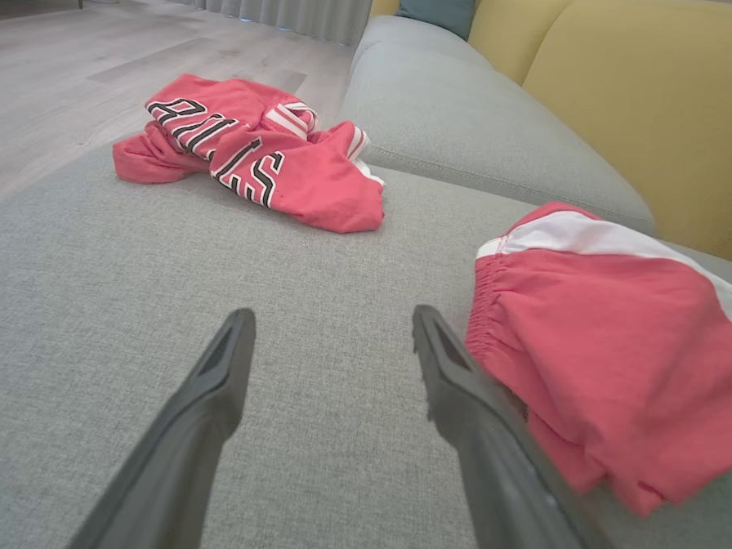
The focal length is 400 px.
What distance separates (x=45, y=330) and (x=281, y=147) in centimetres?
21.9

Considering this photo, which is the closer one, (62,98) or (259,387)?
(259,387)

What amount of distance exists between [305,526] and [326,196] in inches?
8.75

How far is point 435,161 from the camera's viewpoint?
62.7 centimetres

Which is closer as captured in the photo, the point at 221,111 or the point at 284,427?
the point at 284,427

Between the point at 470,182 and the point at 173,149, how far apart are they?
1.514 feet

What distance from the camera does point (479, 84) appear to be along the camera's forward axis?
106.4cm

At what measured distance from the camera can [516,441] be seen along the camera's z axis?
0.067 metres

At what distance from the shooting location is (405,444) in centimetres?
18.9

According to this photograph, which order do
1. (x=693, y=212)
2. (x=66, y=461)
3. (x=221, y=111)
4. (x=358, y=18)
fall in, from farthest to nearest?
1. (x=358, y=18)
2. (x=693, y=212)
3. (x=221, y=111)
4. (x=66, y=461)

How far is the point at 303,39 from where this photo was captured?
3.178 meters

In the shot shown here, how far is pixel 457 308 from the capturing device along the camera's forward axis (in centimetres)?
26.9

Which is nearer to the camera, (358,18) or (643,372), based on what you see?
(643,372)

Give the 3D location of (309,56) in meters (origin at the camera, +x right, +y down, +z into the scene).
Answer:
(-0.383, -1.468, 2.677)

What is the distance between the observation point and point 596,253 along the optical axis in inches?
8.26

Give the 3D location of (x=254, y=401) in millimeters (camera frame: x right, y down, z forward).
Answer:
(-53, 61, 185)

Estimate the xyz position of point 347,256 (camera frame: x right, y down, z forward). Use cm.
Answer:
(-1.3, -1.2, 28.4)

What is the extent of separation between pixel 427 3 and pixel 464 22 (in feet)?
0.823

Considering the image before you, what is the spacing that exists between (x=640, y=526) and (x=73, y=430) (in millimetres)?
261

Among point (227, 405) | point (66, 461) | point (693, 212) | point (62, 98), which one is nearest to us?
point (227, 405)

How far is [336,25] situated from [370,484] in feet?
12.723

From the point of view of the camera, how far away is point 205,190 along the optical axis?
1.035ft

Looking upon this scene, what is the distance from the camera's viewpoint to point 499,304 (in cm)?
20.3
